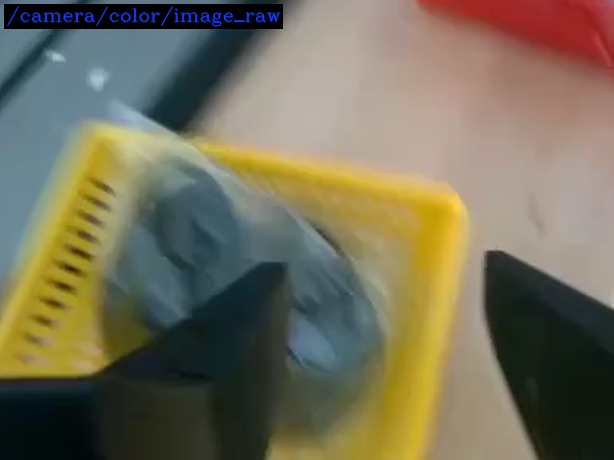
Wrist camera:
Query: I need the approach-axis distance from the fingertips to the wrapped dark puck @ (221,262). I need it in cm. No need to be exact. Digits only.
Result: 7
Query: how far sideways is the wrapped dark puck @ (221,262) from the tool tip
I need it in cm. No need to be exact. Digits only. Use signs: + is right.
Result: -5
